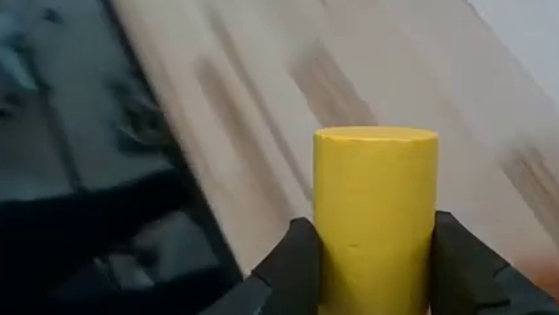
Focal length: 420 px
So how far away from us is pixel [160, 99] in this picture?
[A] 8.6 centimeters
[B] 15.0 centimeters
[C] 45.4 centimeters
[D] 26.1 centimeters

C

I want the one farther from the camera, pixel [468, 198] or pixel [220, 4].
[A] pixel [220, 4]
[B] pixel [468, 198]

A

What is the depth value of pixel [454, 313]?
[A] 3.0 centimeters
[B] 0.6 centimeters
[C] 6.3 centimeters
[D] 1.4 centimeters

C

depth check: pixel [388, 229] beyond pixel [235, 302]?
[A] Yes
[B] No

A

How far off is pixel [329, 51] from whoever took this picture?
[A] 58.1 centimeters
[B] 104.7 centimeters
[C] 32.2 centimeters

C

